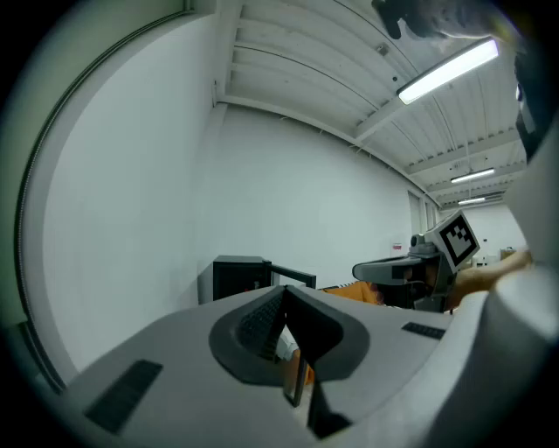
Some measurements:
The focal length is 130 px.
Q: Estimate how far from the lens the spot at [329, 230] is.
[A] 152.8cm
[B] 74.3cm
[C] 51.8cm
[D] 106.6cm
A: A
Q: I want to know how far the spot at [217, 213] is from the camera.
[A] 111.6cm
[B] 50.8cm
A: A
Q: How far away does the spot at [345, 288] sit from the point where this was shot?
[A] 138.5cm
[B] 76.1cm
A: A
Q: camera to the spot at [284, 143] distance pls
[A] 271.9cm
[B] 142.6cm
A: B
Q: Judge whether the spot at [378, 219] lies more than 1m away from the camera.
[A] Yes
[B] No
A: A
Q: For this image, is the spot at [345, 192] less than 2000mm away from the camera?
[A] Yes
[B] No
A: A
